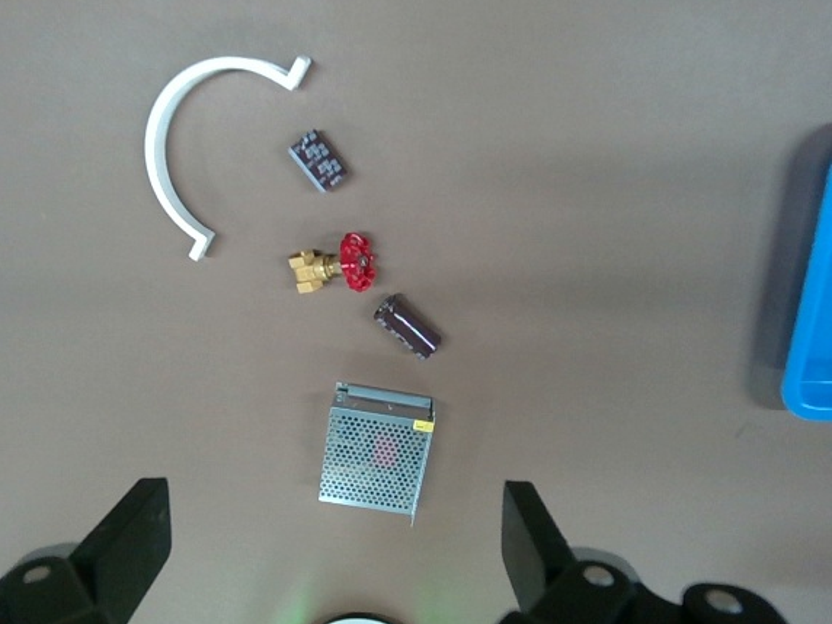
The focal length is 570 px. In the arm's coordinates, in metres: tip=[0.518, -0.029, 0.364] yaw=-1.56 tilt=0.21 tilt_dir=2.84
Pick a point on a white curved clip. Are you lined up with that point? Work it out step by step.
White curved clip: pixel (189, 77)
Going straight down, the gripper lands at: (384, 253)
Gap right in the image ≈ -0.158 m
Gap up in the image ≈ 0.155 m
Image right, in the arm's axes = (cos(yaw), sin(yaw)) = (cos(-1.56), sin(-1.56)) = (0.011, -1.000)
Image up, in the arm's axes = (-sin(yaw), cos(yaw)) = (1.000, 0.011)
Move = gap right · image right + gap up · image up = -0.158 · (0.011, -1.000) + 0.155 · (1.000, 0.011) = (0.153, 0.160) m
Target = tip + move = (0.518, -0.029) + (0.153, 0.160) = (0.671, 0.131) m
Length of the move = √(0.153² + 0.160²) = 0.221 m
Lined up (within 0.02 m)? 0.221 ≥ 0.02, so no
